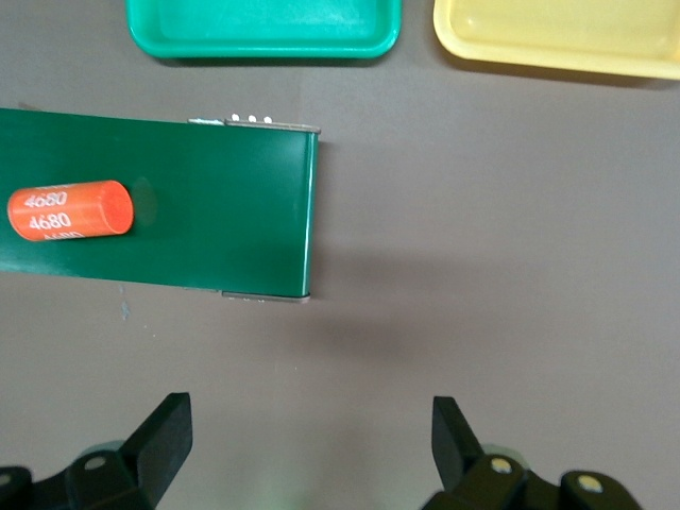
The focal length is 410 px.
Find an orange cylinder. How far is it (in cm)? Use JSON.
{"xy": [88, 209], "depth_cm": 33.1}
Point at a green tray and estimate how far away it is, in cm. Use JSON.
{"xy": [223, 193], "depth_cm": 36.5}
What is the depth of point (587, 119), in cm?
40.4
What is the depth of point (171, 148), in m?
0.357
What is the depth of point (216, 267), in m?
0.377
